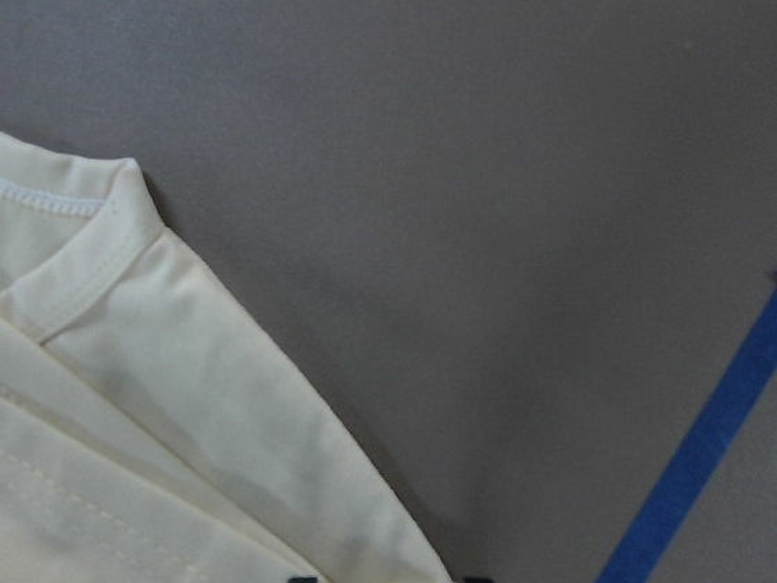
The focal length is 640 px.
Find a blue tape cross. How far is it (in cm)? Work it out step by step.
Pixel: (701, 450)
Endpoints: (679, 446), (715, 468)
Size in pixels = √((715 - 679)² + (468 - 446)²) = 42 px
Actual size ≈ 1.1 cm
Distance = focal length · actual size / size in pixels = 640 · 1.1 / 42 = 16.8 cm
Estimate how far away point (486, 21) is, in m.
0.177
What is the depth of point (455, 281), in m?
0.171
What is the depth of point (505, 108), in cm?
17.4
